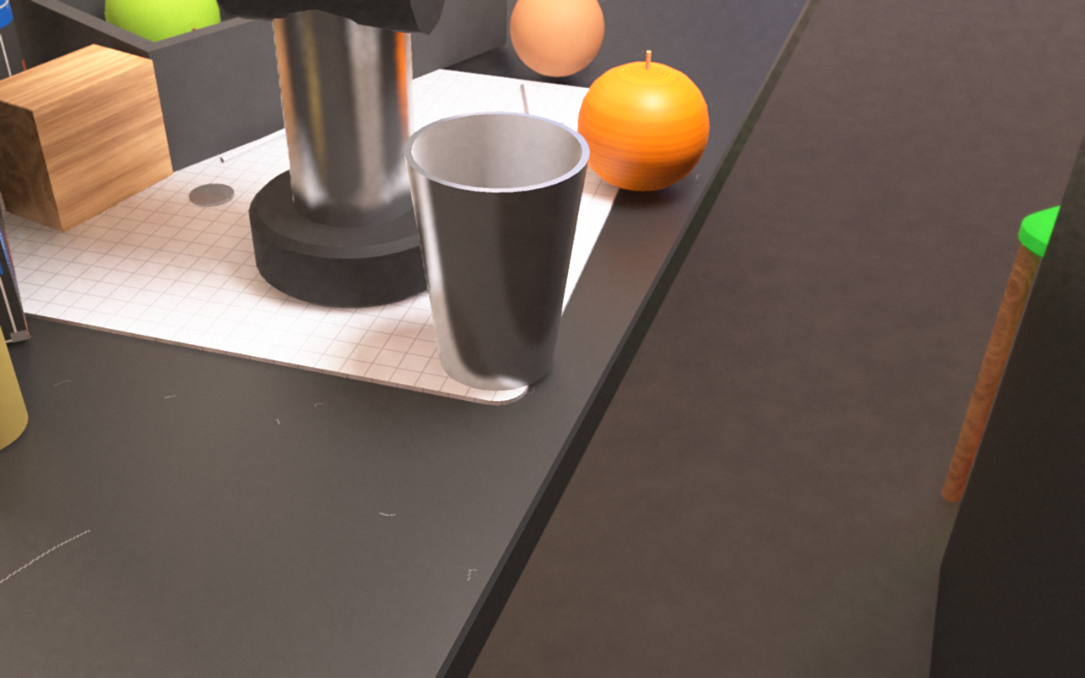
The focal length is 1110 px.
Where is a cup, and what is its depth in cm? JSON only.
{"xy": [496, 239], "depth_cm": 44.2}
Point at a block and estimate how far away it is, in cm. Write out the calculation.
Pixel: (80, 136)
Opposite edges: (63, 56), (93, 216)
Size in the image = √((93 − 63)² + (216 − 56)²) = 163 px
True size ≈ 9.0 cm
Depth = focal length × true size ÷ size in the image = 1110 × 9.0 ÷ 163 = 61.3 cm
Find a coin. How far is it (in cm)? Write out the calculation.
Pixel: (211, 195)
Opposite edges: (189, 194), (234, 194)
Size in the image = 234 − 189 = 45 px
True size ≈ 2.5 cm
Depth = focal length × true size ÷ size in the image = 1110 × 2.5 ÷ 45 = 61.7 cm
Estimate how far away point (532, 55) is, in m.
0.769
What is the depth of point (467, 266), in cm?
45.3
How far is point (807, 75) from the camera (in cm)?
298.9
